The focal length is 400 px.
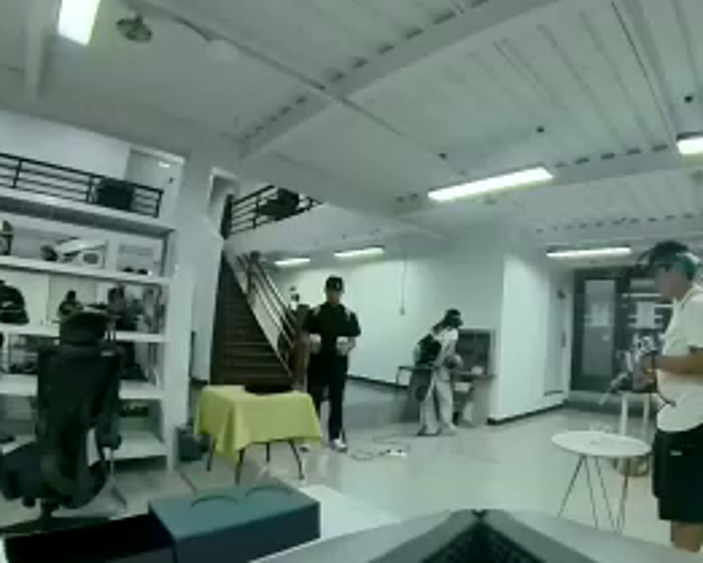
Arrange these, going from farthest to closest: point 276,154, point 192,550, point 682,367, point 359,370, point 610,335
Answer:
point 359,370
point 610,335
point 276,154
point 682,367
point 192,550

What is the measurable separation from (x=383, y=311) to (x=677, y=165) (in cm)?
477.7

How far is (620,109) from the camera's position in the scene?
2387 mm

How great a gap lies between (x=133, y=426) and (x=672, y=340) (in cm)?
396.2

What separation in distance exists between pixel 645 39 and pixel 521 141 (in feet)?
4.958

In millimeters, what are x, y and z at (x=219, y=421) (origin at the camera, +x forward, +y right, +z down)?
(2806, -946, 945)

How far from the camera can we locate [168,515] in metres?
0.560

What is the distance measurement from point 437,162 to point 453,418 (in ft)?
10.674

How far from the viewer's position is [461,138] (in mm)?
3383

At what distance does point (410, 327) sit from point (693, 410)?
16.572 ft

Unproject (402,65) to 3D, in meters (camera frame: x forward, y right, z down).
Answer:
(2.301, 0.247, -1.288)

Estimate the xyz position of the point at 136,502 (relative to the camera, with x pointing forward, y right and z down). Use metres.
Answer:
(2.377, -1.438, 1.333)

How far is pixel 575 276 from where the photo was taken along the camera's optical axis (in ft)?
19.772

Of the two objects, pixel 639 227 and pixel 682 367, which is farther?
pixel 639 227

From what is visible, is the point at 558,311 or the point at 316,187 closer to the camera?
the point at 316,187

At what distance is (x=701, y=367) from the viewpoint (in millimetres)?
1141

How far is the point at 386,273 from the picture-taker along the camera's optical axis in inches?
262.91

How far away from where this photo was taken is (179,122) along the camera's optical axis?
3708 millimetres

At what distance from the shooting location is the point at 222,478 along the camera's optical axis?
294.6 cm

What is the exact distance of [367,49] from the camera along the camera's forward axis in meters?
2.467

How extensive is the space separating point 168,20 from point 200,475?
3065 millimetres

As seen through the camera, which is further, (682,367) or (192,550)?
(682,367)

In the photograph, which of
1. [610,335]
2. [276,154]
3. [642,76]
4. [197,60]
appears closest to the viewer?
[642,76]
